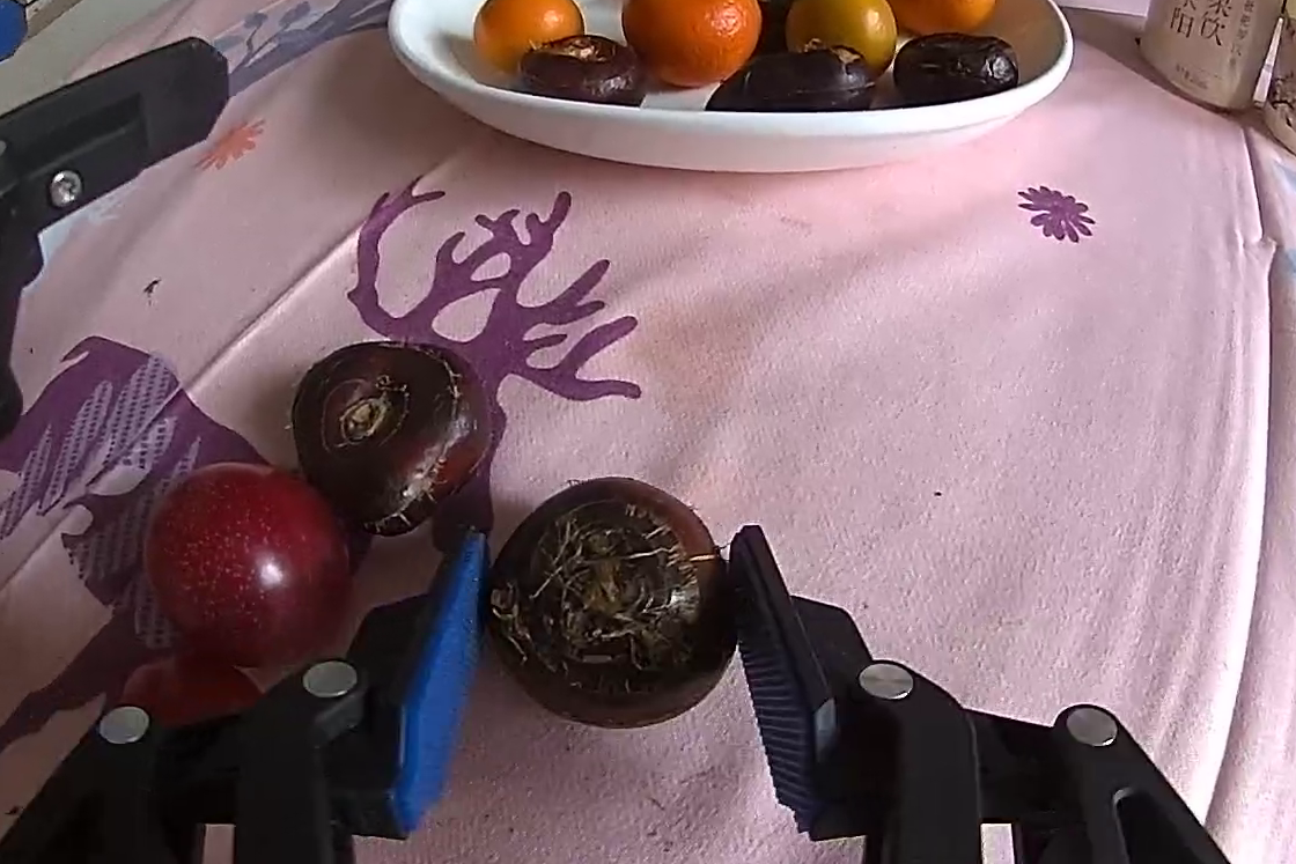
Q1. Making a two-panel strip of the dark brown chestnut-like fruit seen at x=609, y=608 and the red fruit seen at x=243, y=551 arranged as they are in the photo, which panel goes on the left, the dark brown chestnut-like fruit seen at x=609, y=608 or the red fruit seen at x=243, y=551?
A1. the red fruit

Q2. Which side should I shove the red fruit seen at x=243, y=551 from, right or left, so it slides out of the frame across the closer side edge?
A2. right

